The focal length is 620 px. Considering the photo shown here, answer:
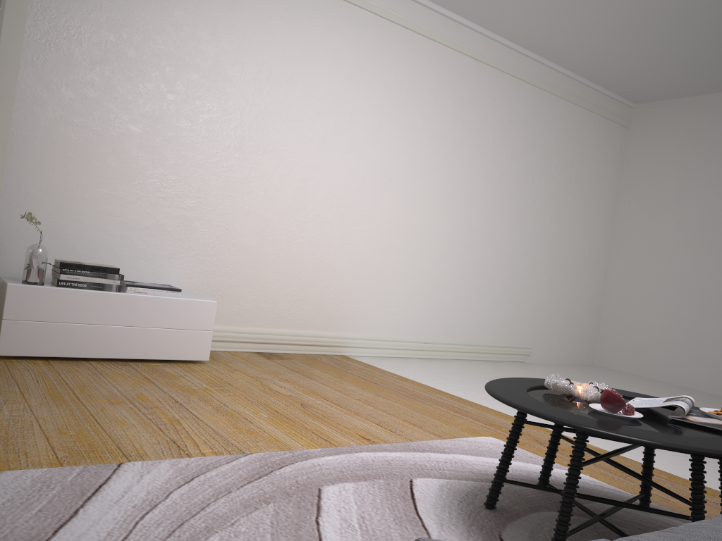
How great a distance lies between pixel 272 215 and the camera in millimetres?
4874

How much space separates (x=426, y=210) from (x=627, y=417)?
402 centimetres

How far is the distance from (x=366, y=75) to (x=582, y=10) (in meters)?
1.92

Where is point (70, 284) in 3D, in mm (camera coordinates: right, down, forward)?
(-1828, 80, 3623)

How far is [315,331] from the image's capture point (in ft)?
17.1

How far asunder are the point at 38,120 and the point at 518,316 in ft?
15.7

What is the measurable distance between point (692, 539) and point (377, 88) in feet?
15.9

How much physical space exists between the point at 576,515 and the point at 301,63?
3.90 metres

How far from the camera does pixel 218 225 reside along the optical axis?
15.1ft

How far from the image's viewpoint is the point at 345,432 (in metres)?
2.95

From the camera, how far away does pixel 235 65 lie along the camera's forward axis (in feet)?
15.0

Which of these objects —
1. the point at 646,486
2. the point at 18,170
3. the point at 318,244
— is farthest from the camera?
the point at 318,244

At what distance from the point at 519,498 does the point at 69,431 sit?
1.74 m

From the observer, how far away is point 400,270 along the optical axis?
5.69m

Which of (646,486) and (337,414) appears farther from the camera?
(337,414)

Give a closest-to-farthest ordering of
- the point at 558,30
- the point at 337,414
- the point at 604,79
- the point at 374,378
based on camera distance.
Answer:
1. the point at 337,414
2. the point at 374,378
3. the point at 558,30
4. the point at 604,79

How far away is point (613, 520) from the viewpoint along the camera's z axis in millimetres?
2260

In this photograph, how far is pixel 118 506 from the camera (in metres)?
1.79

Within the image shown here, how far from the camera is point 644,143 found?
7.43m

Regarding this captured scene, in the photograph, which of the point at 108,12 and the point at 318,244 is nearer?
the point at 108,12

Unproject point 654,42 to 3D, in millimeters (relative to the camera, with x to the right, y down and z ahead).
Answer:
(2467, -2102, 5738)

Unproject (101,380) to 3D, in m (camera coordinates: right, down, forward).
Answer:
(-1.49, 0.57, 3.28)
